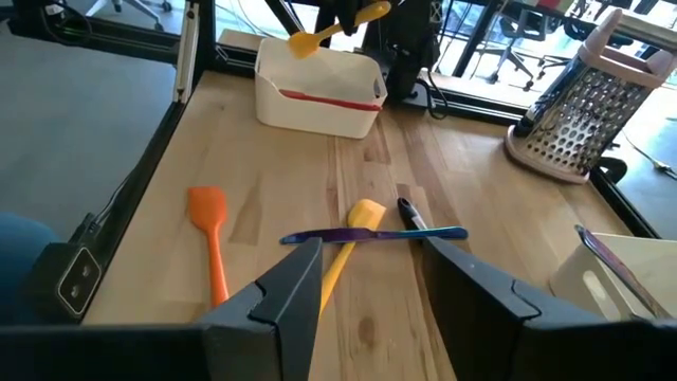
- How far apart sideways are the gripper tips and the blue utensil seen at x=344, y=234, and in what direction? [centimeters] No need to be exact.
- 1 centimeter to the left
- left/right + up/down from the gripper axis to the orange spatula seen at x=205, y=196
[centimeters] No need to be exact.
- 17 centimeters to the left; 9 centimeters down
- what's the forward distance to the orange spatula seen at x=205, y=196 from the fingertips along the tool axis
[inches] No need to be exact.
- 11 inches
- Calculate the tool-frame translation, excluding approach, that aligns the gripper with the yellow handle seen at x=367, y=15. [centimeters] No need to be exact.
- 2 centimeters to the right; 11 centimeters up
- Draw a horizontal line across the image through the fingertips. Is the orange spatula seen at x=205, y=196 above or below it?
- above
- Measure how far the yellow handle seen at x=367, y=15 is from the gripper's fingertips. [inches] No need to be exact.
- 16 inches
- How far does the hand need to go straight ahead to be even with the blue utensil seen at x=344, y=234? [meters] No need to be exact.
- 0.26 meters
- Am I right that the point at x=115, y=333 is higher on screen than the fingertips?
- no
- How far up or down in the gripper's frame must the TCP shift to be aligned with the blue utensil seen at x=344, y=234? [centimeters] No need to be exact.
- 13 centimeters down
